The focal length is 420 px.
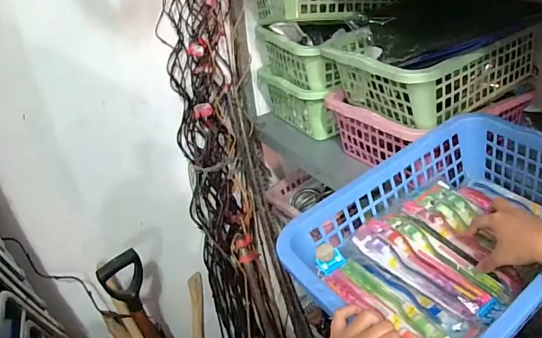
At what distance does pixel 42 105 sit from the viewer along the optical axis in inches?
37.37

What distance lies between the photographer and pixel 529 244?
363 millimetres

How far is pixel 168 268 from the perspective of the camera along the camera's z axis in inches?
50.39

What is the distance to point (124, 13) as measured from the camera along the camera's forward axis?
36.48 inches

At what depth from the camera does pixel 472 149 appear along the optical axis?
637 millimetres

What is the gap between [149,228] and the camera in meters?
1.199

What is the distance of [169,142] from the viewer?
1.099 meters

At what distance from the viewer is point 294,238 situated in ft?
1.780
